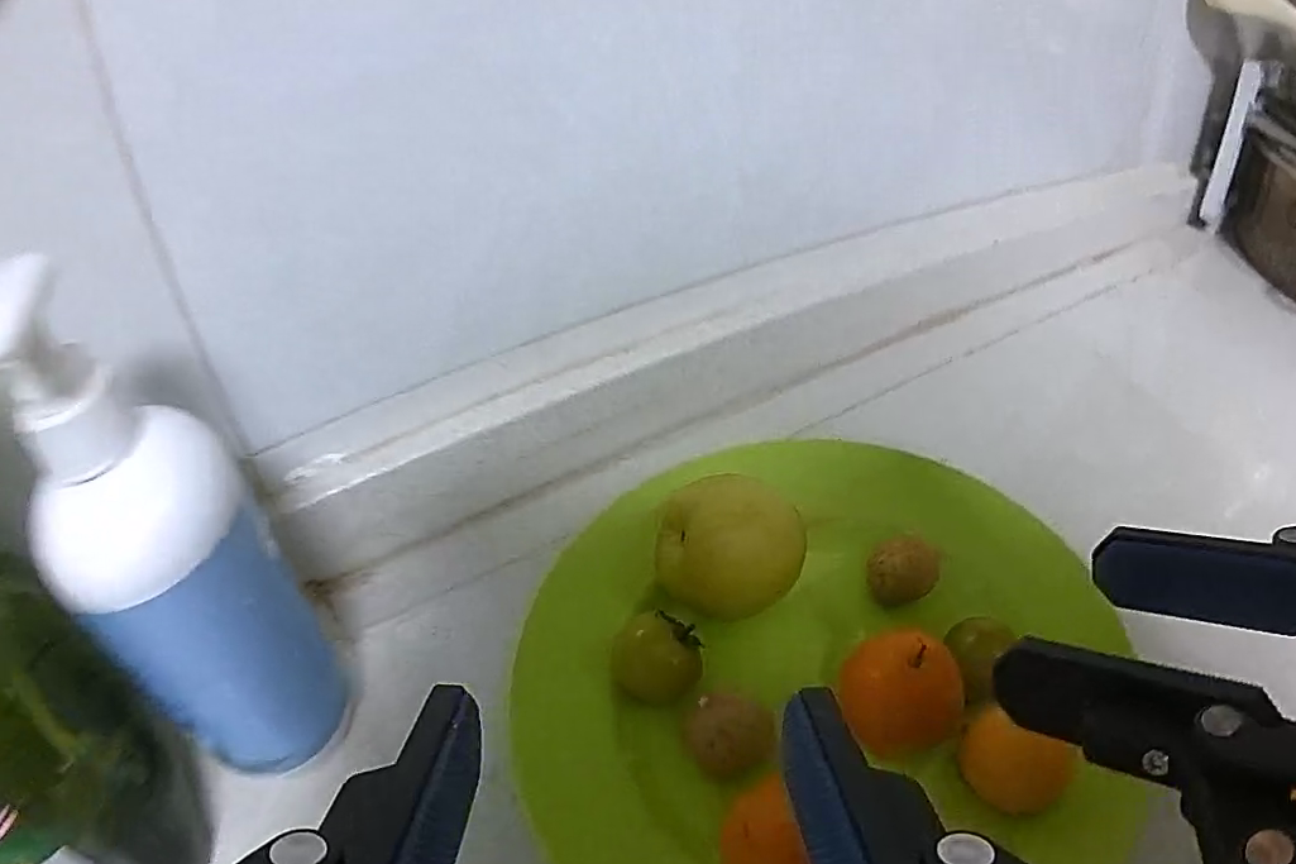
Input: Which is farther from the spot the photo was taken from, the stem or the green plate?
Output: the green plate
Input: How far back from the lens is the pale pear?
Output: 0.247 m
Input: What's the spatial distance between the blue pump bottle at pixel (171, 561) and the pale pear at pixel (728, 544)?
Output: 0.164 m
Input: Please tell me whether the blue pump bottle or the green tomato is farther from the camera.
Output: the green tomato
Input: Can you estimate how wide the green tomato actually is?
Output: 0.029 m
Input: Measure the straight-line distance from the green plate at pixel (588, 659) to the stem at pixel (917, 654).
Output: 0.106 m
